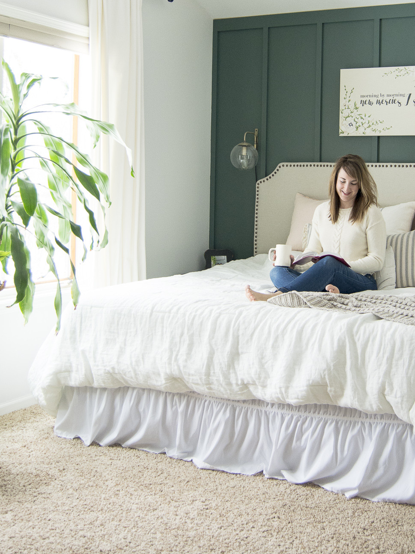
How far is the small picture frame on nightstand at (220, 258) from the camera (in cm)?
455.9
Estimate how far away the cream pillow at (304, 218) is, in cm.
412.1
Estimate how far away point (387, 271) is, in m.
3.197
